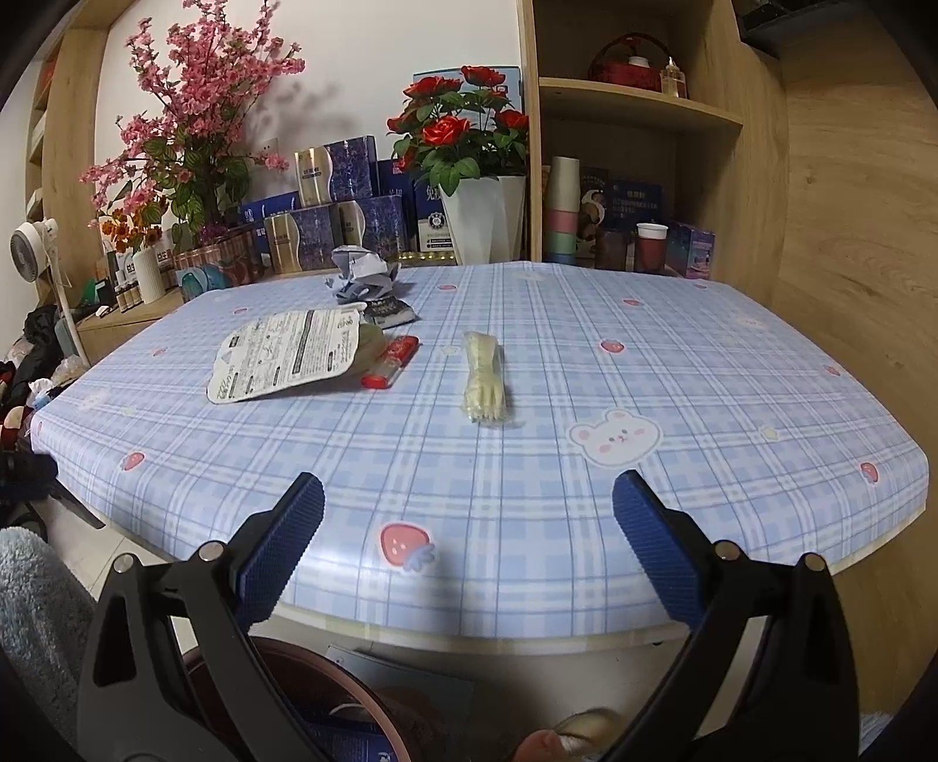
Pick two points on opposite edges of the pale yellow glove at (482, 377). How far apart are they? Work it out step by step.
Actual size ≈ 2.8 cm
Endpoints: (468, 377), (505, 377)
Size in the image = 505 - 468 = 37 px
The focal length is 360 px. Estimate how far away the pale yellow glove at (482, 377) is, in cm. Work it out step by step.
Distance = focal length × actual size / size in the image = 360 × 2.8 / 37 = 27.2 cm
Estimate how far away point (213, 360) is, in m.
0.35
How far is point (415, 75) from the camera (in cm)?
67.9
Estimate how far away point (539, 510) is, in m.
0.18
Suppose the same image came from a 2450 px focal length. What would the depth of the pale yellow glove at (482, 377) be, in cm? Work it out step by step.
Distance = focal length × actual size / size in the image = 2450 × 2.8 / 37 = 185.4 cm
